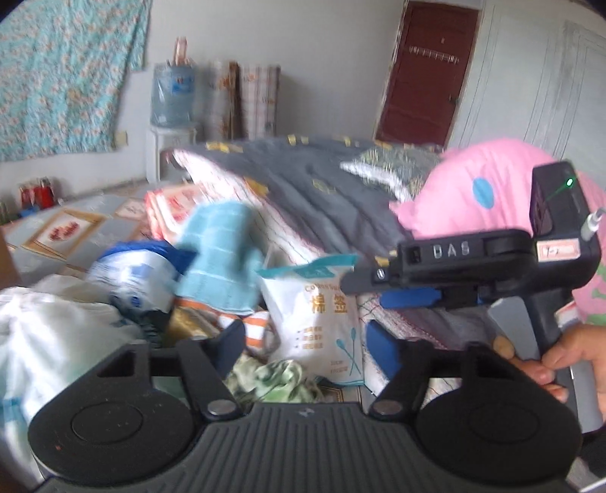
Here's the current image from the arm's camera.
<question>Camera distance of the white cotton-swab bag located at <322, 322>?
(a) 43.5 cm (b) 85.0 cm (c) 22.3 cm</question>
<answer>c</answer>
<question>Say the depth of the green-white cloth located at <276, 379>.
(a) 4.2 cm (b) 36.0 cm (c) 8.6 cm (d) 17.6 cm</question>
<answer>d</answer>
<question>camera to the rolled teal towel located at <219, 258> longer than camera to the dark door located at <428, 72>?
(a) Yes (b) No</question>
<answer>b</answer>
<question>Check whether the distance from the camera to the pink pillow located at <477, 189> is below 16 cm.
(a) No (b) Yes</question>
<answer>a</answer>
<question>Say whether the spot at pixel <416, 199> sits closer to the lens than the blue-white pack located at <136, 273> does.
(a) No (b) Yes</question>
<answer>a</answer>
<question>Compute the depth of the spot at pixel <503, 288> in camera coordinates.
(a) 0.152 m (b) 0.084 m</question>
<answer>a</answer>
